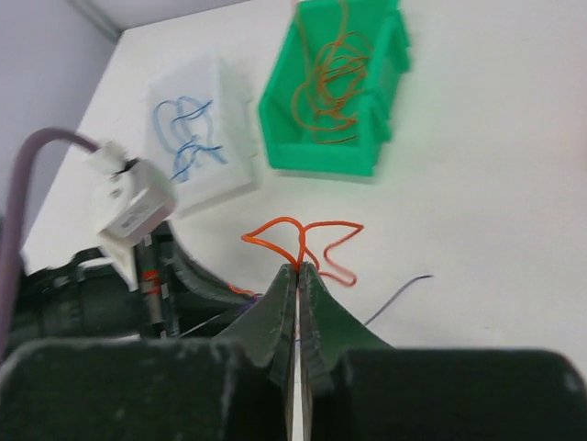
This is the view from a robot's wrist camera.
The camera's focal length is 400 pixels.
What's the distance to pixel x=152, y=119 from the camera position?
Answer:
approximately 50.5 cm
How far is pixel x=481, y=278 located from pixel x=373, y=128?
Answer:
approximately 16.1 cm
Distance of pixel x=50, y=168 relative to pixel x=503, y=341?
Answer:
approximately 74.3 cm
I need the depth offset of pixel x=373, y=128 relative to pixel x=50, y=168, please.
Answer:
approximately -34.5 cm
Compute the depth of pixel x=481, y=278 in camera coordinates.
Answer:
approximately 32.2 cm
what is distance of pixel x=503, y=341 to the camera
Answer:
approximately 29.9 cm
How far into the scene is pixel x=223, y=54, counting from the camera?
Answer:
approximately 59.8 cm
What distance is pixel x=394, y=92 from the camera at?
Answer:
approximately 42.6 cm
